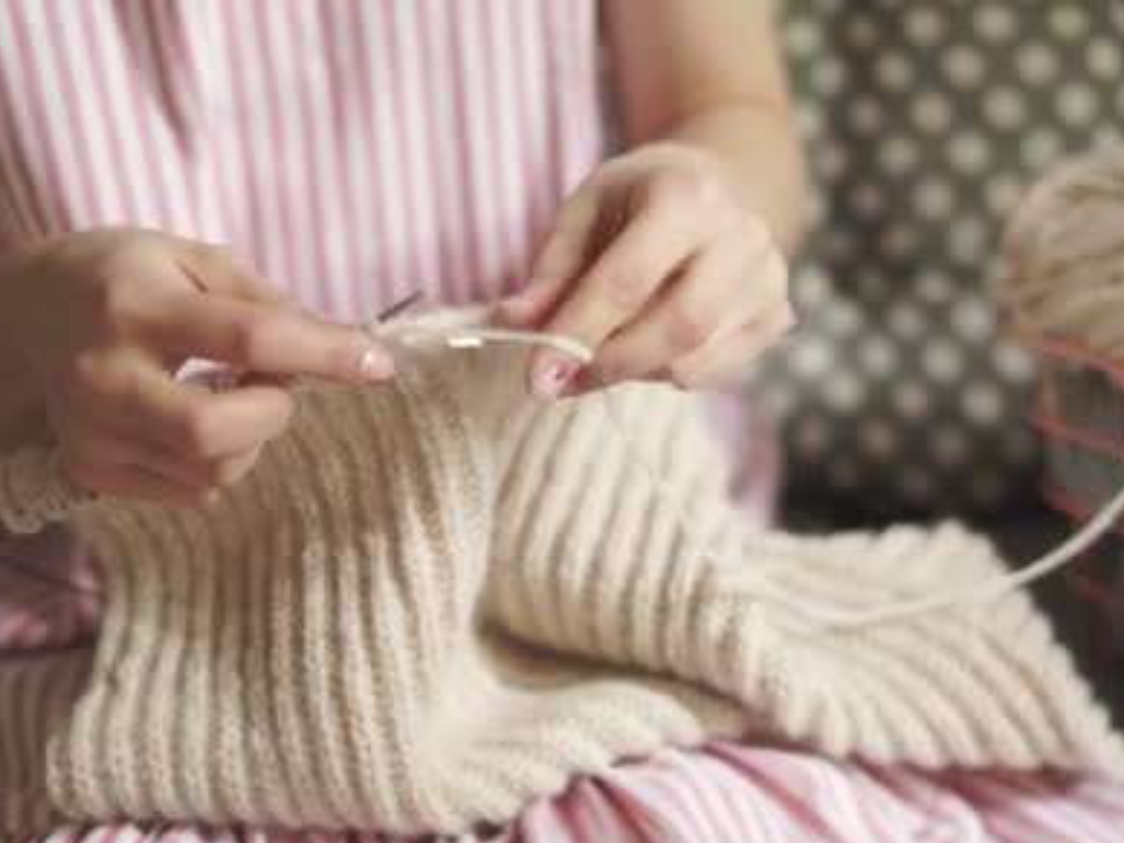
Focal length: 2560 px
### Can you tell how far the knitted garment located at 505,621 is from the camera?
Looks like 37.4 inches.

